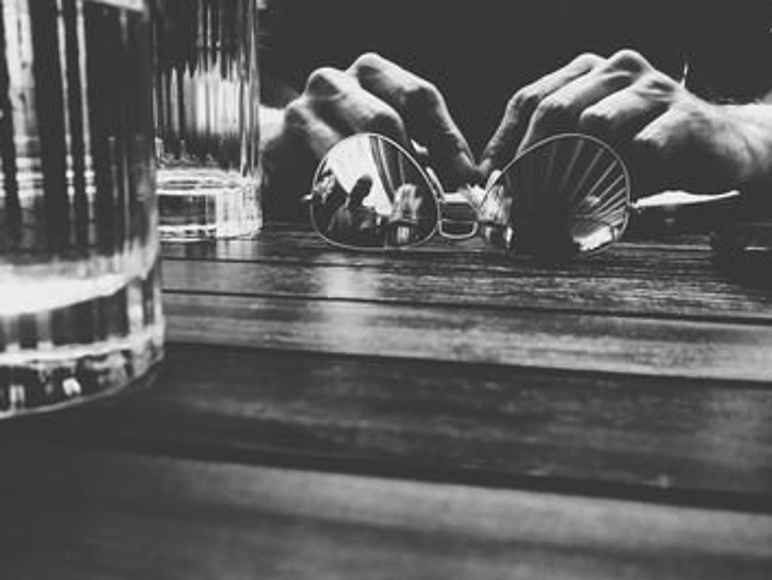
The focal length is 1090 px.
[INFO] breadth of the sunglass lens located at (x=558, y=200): 0.06 m
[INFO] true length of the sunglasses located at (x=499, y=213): 0.14 m
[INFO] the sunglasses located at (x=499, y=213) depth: 0.47 m
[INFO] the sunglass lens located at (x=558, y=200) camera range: 0.46 m
